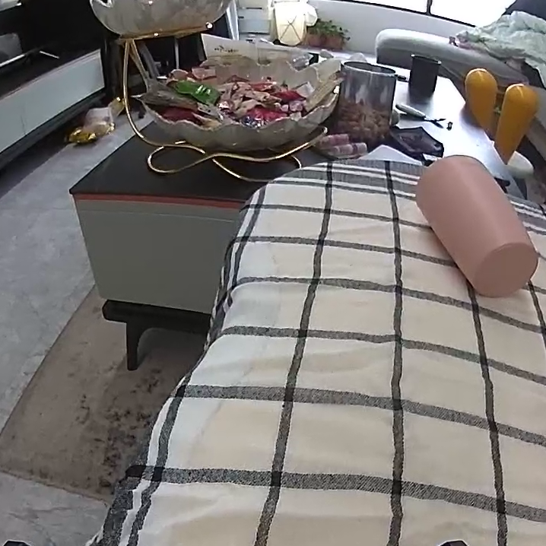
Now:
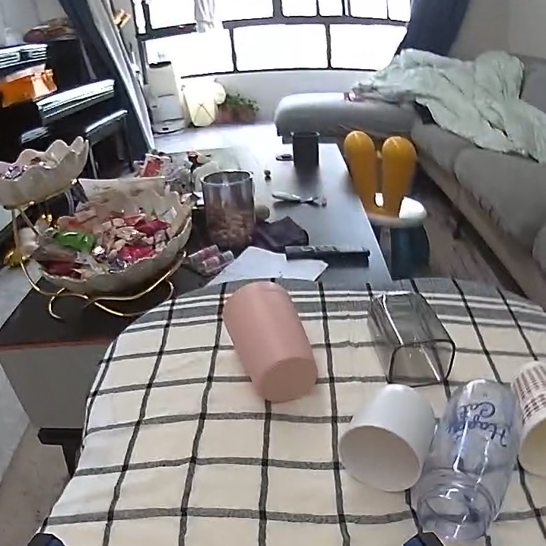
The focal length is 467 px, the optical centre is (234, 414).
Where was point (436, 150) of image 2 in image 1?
[543, 113]
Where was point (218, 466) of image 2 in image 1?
[430, 354]
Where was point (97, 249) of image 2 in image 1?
[222, 103]
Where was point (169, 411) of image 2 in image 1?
[353, 275]
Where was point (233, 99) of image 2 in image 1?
[324, 25]
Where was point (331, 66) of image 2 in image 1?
[431, 13]
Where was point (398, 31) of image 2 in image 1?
out of view
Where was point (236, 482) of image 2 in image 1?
[455, 378]
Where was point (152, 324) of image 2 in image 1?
[309, 180]
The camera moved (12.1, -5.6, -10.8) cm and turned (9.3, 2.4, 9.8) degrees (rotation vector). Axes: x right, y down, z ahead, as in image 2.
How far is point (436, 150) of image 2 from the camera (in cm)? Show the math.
Match in image 1: (543, 113)
Lens distortion: too large to triangulate
Depth by eye ≈ 165.9 cm
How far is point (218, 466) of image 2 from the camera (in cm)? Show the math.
Match in image 1: (430, 354)
Lens distortion: too large to triangulate
Depth by eye ≈ 39.0 cm
